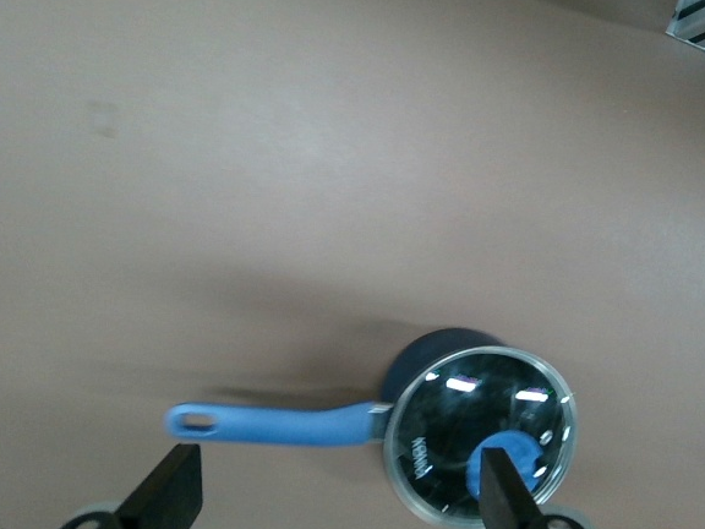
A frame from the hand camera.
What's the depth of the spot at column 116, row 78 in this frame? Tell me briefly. Looks like 42.6 cm.
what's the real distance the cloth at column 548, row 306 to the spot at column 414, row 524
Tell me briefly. I can't tell, because I don't see any cloth.
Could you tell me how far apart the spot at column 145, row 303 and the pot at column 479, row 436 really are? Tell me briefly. Looks like 33.4 cm.
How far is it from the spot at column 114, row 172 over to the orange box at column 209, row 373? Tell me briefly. I don't see an orange box.
